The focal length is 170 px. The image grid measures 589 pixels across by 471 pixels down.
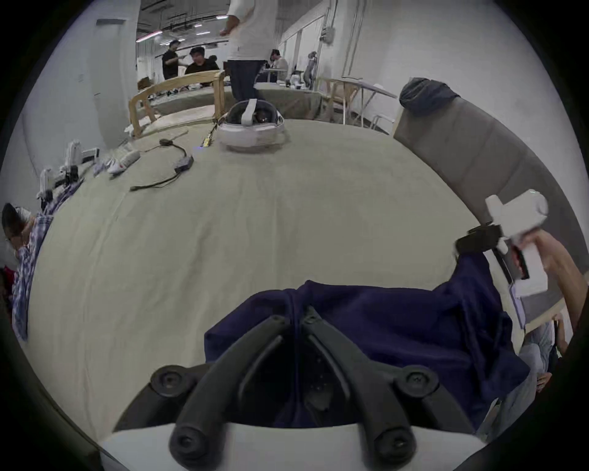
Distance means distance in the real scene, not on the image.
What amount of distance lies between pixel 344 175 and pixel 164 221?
1.297 ft

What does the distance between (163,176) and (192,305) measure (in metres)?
0.334

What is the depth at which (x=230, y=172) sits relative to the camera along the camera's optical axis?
35.1 cm

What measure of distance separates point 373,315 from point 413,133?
2.992 ft

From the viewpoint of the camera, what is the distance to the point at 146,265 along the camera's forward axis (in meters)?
0.197

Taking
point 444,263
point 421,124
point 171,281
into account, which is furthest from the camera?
point 421,124

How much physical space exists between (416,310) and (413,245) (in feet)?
0.538

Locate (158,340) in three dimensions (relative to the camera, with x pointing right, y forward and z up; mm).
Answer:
(-163, 142, -126)

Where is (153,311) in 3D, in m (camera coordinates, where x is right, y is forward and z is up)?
(-0.180, 0.162, -0.096)

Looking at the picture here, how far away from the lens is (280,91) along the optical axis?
4.217ft

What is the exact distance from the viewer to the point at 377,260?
25.4 cm

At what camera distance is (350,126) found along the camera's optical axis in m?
0.730

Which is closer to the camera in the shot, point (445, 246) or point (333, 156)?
point (445, 246)

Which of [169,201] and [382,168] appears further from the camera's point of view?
[382,168]

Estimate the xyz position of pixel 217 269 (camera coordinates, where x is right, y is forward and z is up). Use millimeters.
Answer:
(-101, 215, -44)

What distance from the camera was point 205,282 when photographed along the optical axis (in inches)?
7.90

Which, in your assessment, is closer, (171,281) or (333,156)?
(171,281)

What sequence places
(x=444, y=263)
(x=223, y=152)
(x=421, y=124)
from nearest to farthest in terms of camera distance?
(x=444, y=263) < (x=223, y=152) < (x=421, y=124)

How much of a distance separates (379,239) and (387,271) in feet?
0.207

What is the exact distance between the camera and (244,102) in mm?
460

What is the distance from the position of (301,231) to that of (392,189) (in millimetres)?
290

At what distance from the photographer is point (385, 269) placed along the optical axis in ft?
0.807

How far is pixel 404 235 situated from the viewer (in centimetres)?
29.9
